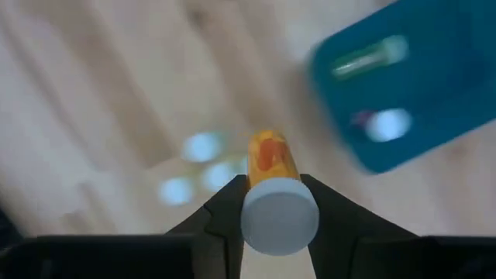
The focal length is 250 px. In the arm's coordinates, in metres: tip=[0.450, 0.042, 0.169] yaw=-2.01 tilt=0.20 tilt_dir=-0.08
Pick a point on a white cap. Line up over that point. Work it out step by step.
White cap: at (279, 213)
Spot straight below the gripper: (274, 183)
Offset right in the picture ≈ 0.001 m
Offset up in the picture ≈ 0.002 m
Picture right, in the arm's axes = (cos(yaw), sin(yaw)) = (cos(-2.01), sin(-2.01)) = (-0.425, -0.905)
Picture up, in the arm's axes = (-sin(yaw), cos(yaw)) = (0.905, -0.425)
Move = offset right × picture right + offset up × picture up = 0.001 × (-0.425, -0.905) + 0.002 × (0.905, -0.425) = (0.001, -0.002) m
Goal = tip + move = (0.450, 0.042) + (0.001, -0.002) = (0.451, 0.040) m
Distance to move = √(0.001² + (-0.002)²) = 0.002 m
Lined up to begin with (within 0.02 m)? 0.002 < 0.02, so yes
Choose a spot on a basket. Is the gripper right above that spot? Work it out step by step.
Basket: at (411, 93)
Spot straight below the gripper: (274, 183)
Offset right in the picture ≈ 0.150 m
Offset up in the picture ≈ 0.043 m
Picture right, in the arm's axes = (cos(yaw), sin(yaw)) = (cos(-2.01), sin(-2.01)) = (-0.425, -0.905)
Picture up, in the arm's axes = (-sin(yaw), cos(yaw)) = (0.905, -0.425)
Move = offset right × picture right + offset up × picture up = 0.150 × (-0.425, -0.905) + 0.043 × (0.905, -0.425) = (-0.025, -0.154) m
Goal = tip + move = (0.450, 0.042) + (-0.025, -0.154) = (0.425, -0.112) m
Distance to move = √((-0.025)² + (-0.154)²) = 0.156 m
Lined up (within 0.02 m)? 0.156 ≥ 0.02, so no
